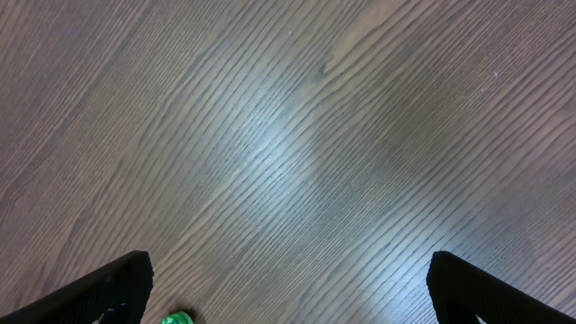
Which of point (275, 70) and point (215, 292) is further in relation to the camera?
point (215, 292)

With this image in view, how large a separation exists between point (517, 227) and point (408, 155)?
146mm

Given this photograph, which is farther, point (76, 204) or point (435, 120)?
point (76, 204)

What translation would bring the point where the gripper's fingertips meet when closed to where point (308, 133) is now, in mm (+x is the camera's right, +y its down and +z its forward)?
(27, -66, 244)

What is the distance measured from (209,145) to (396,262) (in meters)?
0.264

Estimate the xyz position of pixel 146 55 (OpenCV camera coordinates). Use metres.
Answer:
(-0.168, -0.128, 0.351)

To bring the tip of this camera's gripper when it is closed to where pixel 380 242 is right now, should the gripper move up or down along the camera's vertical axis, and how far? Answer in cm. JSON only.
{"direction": "down", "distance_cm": 6.2}

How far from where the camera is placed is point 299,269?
360 mm

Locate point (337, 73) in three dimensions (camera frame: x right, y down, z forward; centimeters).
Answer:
(5.8, -9.8, 32.7)

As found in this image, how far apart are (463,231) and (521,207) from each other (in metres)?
0.066

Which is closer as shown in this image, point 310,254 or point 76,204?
point 310,254

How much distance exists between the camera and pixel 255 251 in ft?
1.195

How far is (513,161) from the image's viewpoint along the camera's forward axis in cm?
31.5

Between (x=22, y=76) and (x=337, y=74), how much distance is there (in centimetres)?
40.0

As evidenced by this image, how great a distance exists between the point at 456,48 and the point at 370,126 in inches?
4.75

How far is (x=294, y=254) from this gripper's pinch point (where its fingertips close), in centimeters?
27.6

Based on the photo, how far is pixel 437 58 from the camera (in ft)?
1.023

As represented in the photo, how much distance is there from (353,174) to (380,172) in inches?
1.20

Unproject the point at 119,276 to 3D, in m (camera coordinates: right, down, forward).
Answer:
(-0.045, 0.031, 0.078)

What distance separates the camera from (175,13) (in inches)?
13.39

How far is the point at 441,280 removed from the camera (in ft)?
0.285

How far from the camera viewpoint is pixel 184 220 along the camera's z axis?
0.371 m

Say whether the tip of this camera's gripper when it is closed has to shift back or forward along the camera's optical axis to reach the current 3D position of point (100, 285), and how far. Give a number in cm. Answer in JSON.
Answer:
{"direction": "back", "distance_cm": 2.4}

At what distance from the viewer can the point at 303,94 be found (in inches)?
13.15

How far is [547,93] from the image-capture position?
0.993ft
